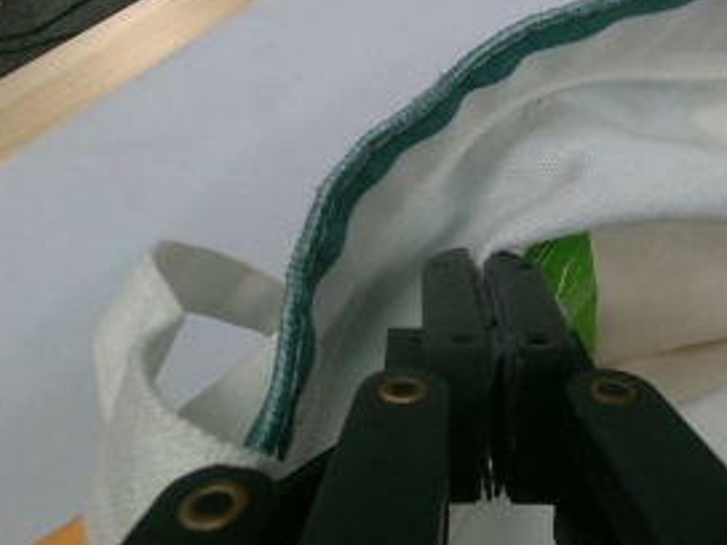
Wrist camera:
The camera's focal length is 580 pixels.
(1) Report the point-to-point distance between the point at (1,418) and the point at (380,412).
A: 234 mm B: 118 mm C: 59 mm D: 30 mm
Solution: A
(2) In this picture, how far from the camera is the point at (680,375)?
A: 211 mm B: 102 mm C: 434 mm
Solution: A
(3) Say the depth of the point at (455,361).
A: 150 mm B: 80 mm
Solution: B
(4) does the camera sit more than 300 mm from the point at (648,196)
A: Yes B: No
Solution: B
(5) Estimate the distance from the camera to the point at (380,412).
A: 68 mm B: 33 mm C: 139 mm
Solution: A
